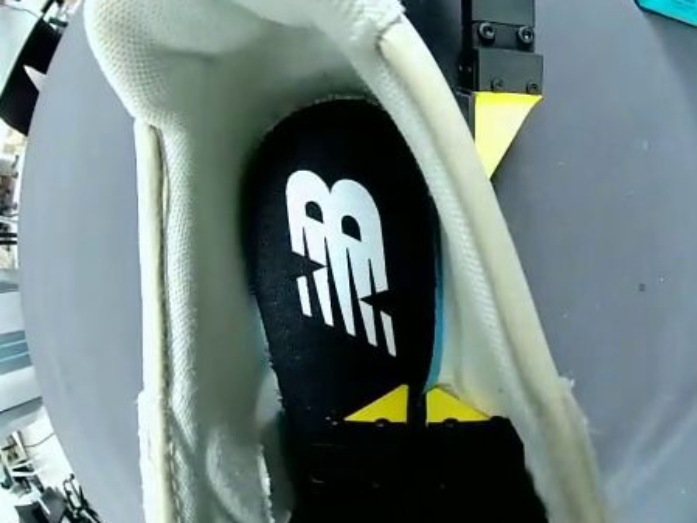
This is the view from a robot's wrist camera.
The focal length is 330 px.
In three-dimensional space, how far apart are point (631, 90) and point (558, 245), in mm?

Best guess: 93 mm.

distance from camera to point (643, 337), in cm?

Roughly 9.9 cm from the viewpoint.

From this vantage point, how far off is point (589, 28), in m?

Close to 0.100 m.

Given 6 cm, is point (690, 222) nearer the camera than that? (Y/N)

N

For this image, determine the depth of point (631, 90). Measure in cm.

9.6 cm from the camera.

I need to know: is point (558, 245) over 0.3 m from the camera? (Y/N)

N

